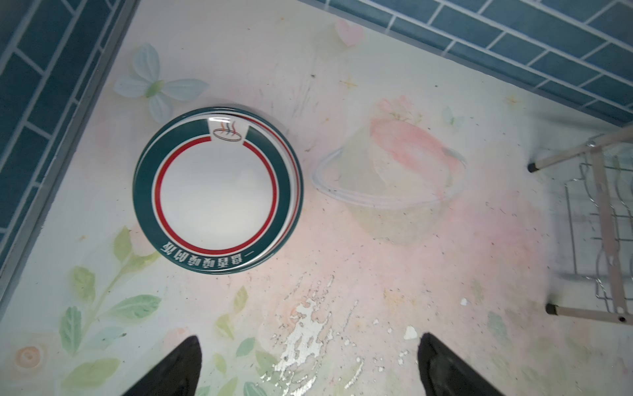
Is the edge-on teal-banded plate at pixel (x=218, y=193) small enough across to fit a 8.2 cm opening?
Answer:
No.
